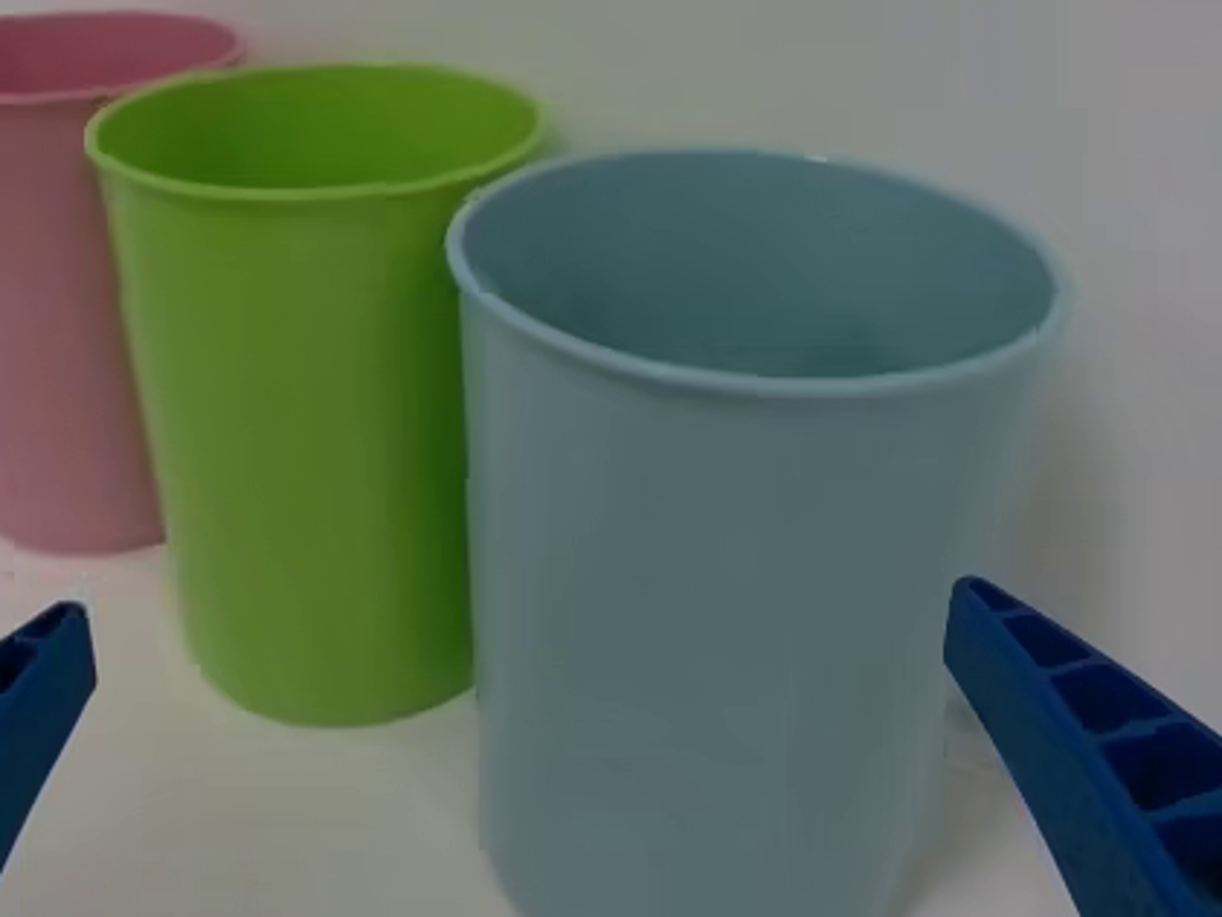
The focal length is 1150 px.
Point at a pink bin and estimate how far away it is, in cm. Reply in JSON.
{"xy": [1, 213], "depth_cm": 45.2}
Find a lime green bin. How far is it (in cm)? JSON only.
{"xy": [291, 309], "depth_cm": 36.2}
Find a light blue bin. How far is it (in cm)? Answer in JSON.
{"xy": [721, 497], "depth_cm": 25.8}
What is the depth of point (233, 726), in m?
0.44
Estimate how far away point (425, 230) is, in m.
0.36
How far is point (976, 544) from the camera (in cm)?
28.8
